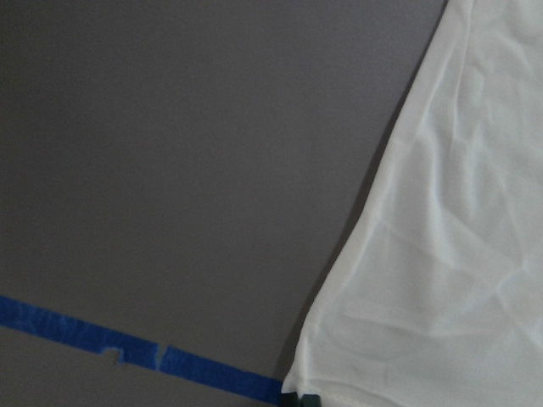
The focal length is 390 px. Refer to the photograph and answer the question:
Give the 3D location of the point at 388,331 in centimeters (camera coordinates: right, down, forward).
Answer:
(5.1, 5.5, 17.2)

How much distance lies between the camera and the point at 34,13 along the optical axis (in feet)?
0.441

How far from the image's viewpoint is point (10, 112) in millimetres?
136

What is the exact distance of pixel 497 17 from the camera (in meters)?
0.175

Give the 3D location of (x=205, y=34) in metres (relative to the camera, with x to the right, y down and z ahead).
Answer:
(-0.025, -0.064, 0.147)

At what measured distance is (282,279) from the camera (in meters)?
0.161

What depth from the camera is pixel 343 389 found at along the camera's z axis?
170 millimetres

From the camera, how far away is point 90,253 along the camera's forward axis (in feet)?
0.474

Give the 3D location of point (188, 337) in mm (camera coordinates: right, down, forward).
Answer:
(-33, 52, 155)

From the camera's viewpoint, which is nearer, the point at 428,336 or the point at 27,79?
the point at 27,79

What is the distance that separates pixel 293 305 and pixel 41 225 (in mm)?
100

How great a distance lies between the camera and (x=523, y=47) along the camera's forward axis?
0.179 m

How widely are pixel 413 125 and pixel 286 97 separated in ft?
0.188

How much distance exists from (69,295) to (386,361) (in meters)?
0.133

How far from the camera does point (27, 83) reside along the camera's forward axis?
0.446 ft

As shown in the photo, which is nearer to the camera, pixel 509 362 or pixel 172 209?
pixel 172 209

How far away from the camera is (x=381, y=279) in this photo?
0.171 m

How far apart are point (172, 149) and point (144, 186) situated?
0.056 feet

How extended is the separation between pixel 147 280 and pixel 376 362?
0.342 feet

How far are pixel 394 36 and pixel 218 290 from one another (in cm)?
12.6

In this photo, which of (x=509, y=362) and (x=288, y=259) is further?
(x=509, y=362)

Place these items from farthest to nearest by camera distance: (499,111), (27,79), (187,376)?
(499,111), (187,376), (27,79)

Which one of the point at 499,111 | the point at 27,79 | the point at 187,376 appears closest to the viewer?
the point at 27,79
